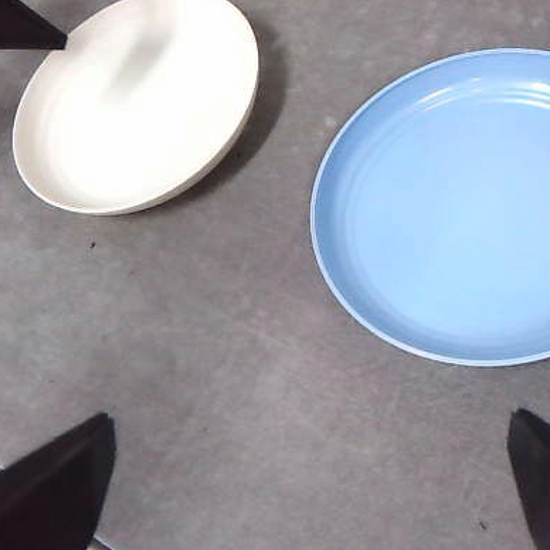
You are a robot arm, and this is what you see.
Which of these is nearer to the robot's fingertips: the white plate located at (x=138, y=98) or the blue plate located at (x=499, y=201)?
blue plate

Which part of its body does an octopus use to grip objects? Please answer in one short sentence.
An octopus grips objects with the suckers on its arms.

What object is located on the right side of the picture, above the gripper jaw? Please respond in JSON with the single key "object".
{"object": "blue plate"}

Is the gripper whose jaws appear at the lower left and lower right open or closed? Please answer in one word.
Open

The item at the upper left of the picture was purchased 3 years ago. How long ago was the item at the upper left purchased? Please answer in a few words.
3 years ago

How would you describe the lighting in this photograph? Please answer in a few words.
Bright, with some glare

